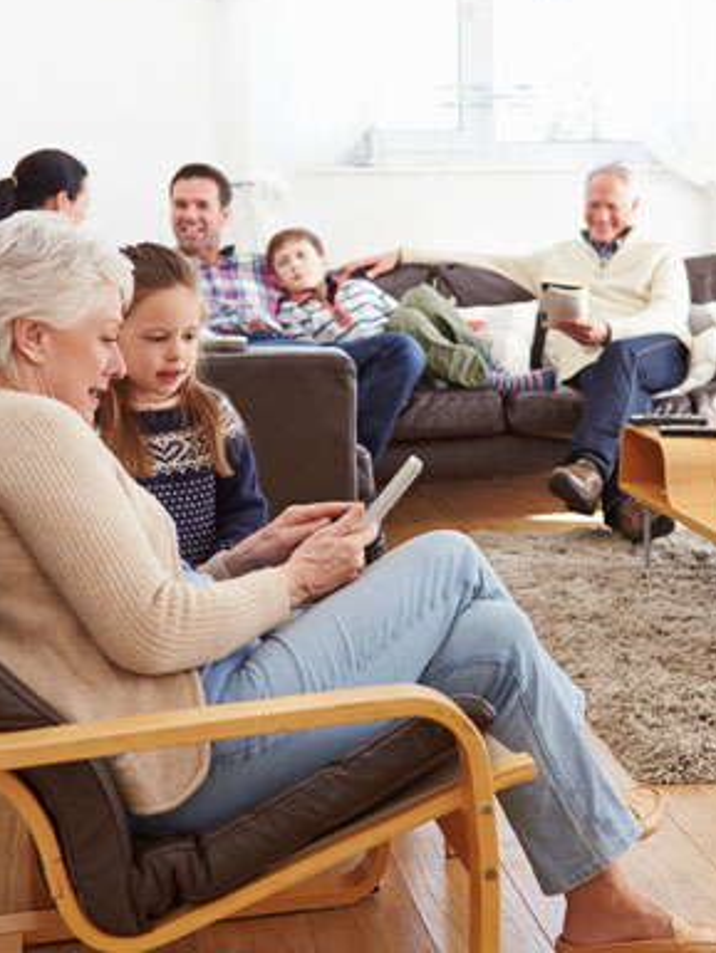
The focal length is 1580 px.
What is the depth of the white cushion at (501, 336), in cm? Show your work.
Edge pixels: (459, 311), (538, 311)
Actual span parallel to the image plane ≈ 29.5 cm
Apparent span = 538 − 459 = 79 px
Depth = focal length × actual span / apparent span = 1580 × 29.5 / 79 = 590.0 cm
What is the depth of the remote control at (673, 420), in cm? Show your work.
Edge pixels: (628, 420), (708, 420)
Actual span parallel to the image plane ≈ 23.2 cm
Apparent span = 708 − 628 = 80 px
Depth = focal length × actual span / apparent span = 1580 × 23.2 / 80 = 458.2 cm
